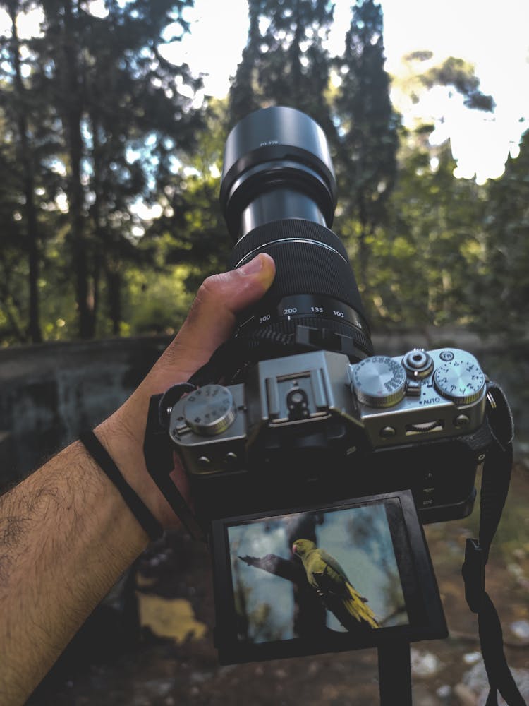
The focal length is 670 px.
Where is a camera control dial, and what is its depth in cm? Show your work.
Location: (379, 381)
Opposite edges: (352, 373), (405, 389)
Apparent span = √((405 − 352)² + (389 − 373)²) = 55 px
Actual span ≈ 2.2 cm
Distance from the camera = focal length × actual span / apparent span = 670 × 2.2 / 55 = 26.8 cm
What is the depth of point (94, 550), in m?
0.324
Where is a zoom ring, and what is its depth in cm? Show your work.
Location: (302, 261)
Opposite edges: (247, 234), (357, 288)
Apparent span = √((357 − 247)² + (288 − 234)²) = 123 px
Actual span ≈ 6.4 cm
Distance from the camera = focal length × actual span / apparent span = 670 × 6.4 / 123 = 34.9 cm
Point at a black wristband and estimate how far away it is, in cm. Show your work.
Location: (121, 485)
Opposite edges: (83, 431), (159, 536)
Apparent span = √((159 − 83)² + (536 − 431)²) = 130 px
Actual span ≈ 6.4 cm
Distance from the camera = focal length × actual span / apparent span = 670 × 6.4 / 130 = 33.0 cm
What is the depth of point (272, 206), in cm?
38.5
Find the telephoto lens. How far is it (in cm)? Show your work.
Location: (292, 231)
Opposite edges: (258, 111), (326, 348)
Apparent span = √((326 − 258)² + (348 − 111)²) = 247 px
Actual span ≈ 14.0 cm
Distance from the camera = focal length × actual span / apparent span = 670 × 14.0 / 247 = 38.0 cm
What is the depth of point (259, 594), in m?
0.272
